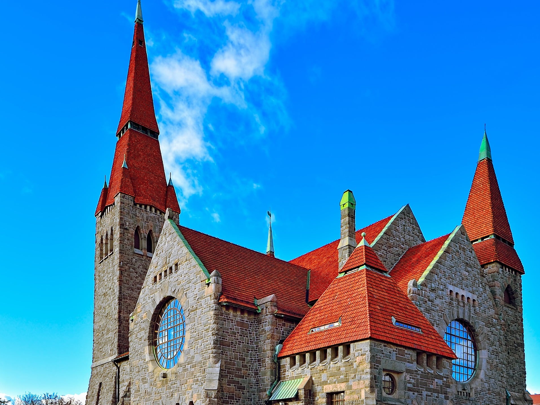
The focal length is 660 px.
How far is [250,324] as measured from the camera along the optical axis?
3032 centimetres

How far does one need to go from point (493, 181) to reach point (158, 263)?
2184 centimetres

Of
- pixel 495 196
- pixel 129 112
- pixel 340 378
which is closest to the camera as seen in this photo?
pixel 340 378

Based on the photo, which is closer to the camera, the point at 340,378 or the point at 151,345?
the point at 340,378

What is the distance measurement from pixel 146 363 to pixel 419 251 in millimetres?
15241

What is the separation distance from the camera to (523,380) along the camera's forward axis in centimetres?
3825

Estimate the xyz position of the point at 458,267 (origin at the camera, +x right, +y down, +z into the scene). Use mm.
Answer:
(9388, 3253, 32718)

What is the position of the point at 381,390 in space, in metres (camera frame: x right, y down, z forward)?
(4.16, 6.98, 24.18)

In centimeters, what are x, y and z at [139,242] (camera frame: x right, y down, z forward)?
(-923, 283, 4636)

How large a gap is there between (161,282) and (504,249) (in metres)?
20.6

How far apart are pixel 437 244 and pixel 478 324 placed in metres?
4.54

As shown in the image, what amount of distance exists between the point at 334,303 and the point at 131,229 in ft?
71.4

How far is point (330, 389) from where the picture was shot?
25623mm

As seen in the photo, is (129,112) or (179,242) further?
(129,112)

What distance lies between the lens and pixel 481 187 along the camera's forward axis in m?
41.7

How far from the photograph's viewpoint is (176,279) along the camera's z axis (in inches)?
1273

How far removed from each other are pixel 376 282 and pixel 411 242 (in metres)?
9.23

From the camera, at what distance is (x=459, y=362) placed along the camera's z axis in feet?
105

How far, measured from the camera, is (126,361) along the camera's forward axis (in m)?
39.3

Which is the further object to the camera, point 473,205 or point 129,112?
point 129,112

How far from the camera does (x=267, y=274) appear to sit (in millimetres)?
34248

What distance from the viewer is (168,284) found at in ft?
108

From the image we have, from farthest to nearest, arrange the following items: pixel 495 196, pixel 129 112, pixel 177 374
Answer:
pixel 129 112 → pixel 495 196 → pixel 177 374
